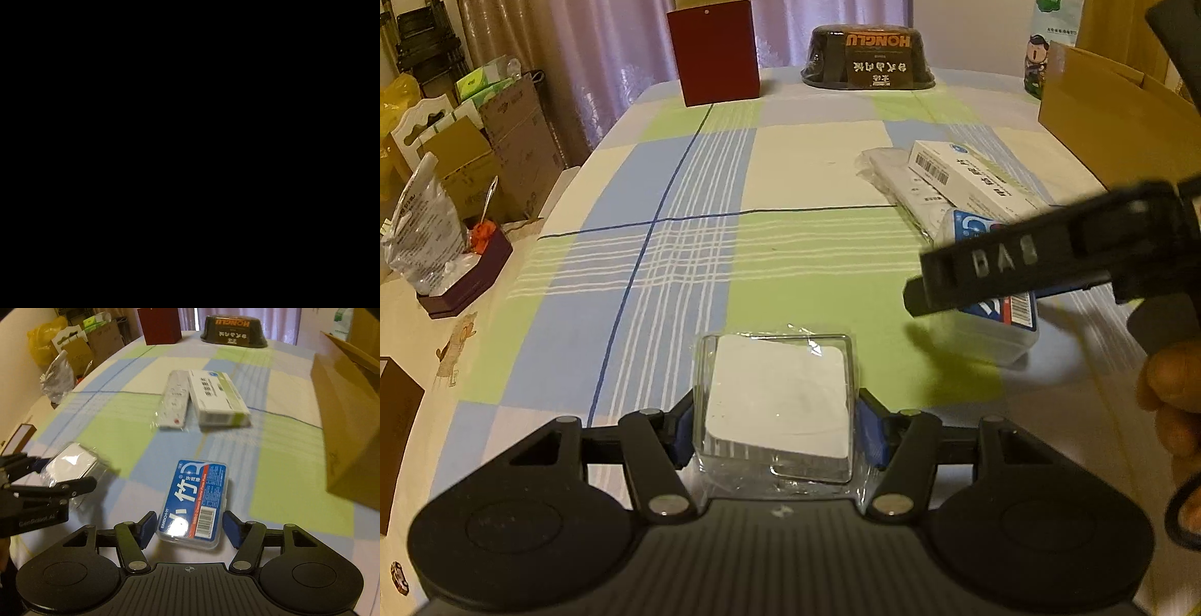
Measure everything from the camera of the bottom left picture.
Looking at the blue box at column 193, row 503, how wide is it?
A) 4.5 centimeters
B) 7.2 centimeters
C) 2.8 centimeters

A

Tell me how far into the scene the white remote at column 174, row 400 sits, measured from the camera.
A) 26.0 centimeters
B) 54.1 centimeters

A

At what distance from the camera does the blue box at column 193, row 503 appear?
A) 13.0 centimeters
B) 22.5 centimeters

A

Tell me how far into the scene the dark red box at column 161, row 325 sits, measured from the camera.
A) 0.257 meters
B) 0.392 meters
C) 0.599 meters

B

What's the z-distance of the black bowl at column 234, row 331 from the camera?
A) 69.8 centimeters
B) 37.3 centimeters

B

